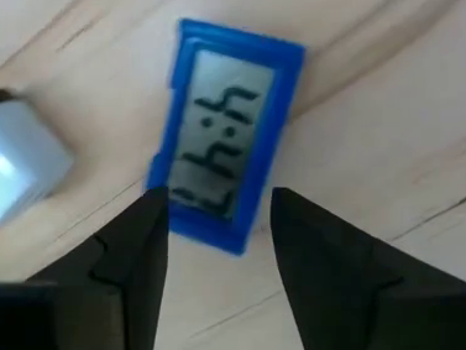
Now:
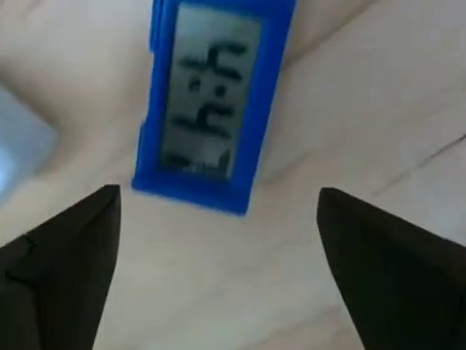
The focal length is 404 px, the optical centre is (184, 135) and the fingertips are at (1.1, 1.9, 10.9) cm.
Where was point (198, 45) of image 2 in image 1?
[213, 87]
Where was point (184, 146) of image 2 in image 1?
[190, 181]
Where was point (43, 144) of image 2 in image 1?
[59, 166]
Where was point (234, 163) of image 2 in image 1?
[236, 203]
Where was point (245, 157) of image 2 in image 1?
[246, 198]
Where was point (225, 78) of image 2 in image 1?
[235, 120]
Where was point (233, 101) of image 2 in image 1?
[240, 143]
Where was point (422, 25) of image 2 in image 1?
[420, 91]
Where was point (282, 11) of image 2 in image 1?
[291, 64]
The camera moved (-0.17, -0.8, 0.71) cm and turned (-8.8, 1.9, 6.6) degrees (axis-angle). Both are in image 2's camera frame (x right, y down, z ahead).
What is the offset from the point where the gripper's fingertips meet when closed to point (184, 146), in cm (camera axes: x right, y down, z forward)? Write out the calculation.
Same point in image 1: (190, 181)
Lens distortion: small
Without the rotation = (190, 181) rotated by (8.8, -1.9, -6.6) degrees = (178, 119)
Disparity in y = 119 - 146 = -27 px
Pixels from centre = 119 - 135 = -16 px
Depth = (focal length * move down - pixels from centre * move ahead) / disparity = (404 * (-0.8) - (-16) * 0.71) / (-27) = (-323.2 - (-11.36)) / (-27) = -311.84 / (-27) = 11.5 cm
Right of the camera = (x - centre x) * depth / focal length = (184 - 184) * 11.5 / 404 = 0.0 cm
Down from the camera = (y - centre y) * depth / focal length = (146 - 135) * 11.5 / 404 = 0.3 cm
Offset = (right, down, depth) - fingertips = (0.0, 0.3, 11.5) - (1.1, 1.9, 10.9) = (-1.1, -1.6, 0.6) cm
Would closing now pinch that exact spot? maybe
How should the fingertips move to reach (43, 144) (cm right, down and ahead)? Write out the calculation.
Same point in image 1: (59, 166)
Lens distortion: small
Without the rotation = (59, 166) rotated by (8.8, -1.9, -6.6) degrees = (45, 119)
Disparity in y = 119 - 144 = -25 px
Pixels from centre = 119 - 135 = -16 px
Depth = (focal length * move down - pixels from centre * move ahead) / disparity = (404 * (-0.8) - (-16) * 0.71) / (-25) = (-323.2 - (-11.36)) / (-25) = -311.84 / (-25) = 12.5 cm
Right of the camera = (x - centre x) * depth / focal length = (43 - 184) * 12.5 / 404 = -4.4 cm
Down from the camera = (y - centre y) * depth / focal length = (144 - 135) * 12.5 / 404 = 0.3 cm
Offset = (right, down, depth) - fingertips = (-4.4, 0.3, 12.5) - (1.1, 1.9, 10.9) = (-5.5, -1.6, 1.6) cm
Would closing now pinch that exact spot? no
